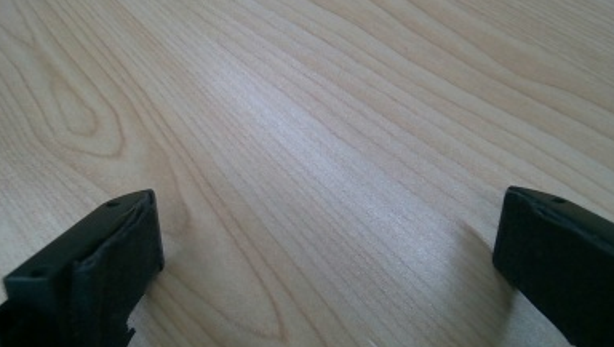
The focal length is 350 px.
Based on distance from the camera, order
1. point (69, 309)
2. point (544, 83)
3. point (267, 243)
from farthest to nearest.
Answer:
point (544, 83) → point (267, 243) → point (69, 309)

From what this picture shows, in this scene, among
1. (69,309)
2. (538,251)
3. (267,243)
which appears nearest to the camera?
(69,309)

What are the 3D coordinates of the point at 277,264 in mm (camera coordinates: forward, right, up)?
(95, -8, -25)

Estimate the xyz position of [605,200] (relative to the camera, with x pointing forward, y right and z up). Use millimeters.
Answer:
(107, 90, -8)

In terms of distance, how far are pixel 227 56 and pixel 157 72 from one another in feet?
0.087

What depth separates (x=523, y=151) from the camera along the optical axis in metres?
0.114

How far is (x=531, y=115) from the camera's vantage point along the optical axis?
4.77 inches

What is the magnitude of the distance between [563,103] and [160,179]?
0.456ft

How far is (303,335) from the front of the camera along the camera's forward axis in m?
0.087

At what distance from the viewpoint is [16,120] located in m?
0.115

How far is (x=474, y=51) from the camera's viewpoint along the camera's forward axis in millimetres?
135

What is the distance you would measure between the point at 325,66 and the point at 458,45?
0.174 feet

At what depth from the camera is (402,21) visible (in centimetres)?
14.1

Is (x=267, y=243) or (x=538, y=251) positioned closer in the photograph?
(x=538, y=251)

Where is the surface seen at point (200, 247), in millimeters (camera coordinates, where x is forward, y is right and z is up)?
(97, -30, -21)

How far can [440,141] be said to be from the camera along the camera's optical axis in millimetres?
115

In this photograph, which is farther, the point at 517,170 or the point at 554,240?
the point at 517,170

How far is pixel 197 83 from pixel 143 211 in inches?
2.54

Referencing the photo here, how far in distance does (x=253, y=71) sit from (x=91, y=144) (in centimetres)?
6.0

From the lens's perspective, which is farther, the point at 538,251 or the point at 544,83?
the point at 544,83

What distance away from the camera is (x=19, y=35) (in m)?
0.133

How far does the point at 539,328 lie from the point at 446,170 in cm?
4.8

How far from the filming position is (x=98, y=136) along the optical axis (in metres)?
0.113
